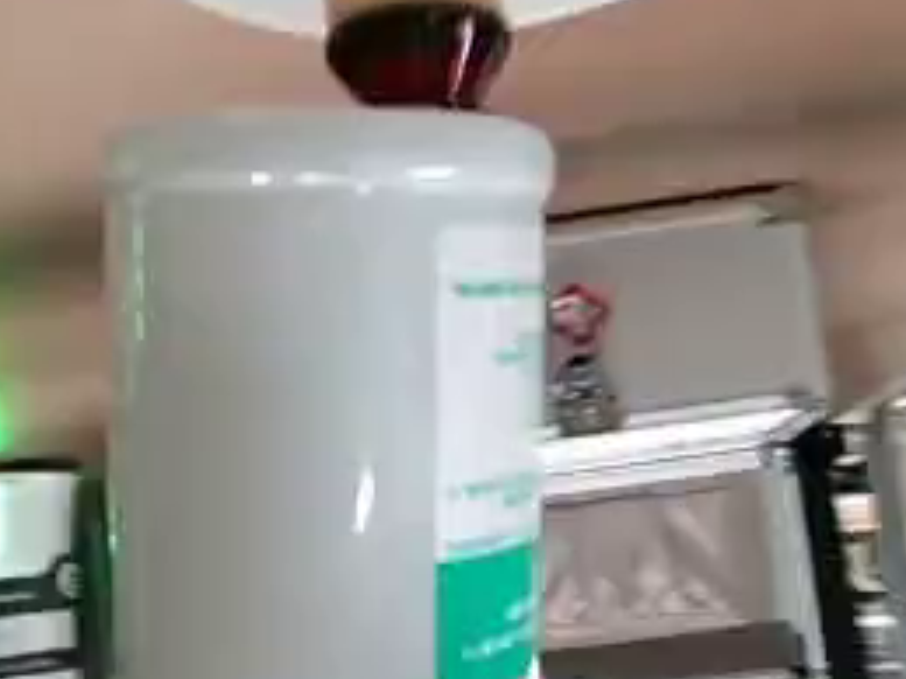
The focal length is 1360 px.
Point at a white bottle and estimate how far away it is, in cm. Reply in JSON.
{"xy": [330, 271], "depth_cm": 11.9}
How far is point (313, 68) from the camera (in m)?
0.49
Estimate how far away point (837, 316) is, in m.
1.10
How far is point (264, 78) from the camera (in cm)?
49.2
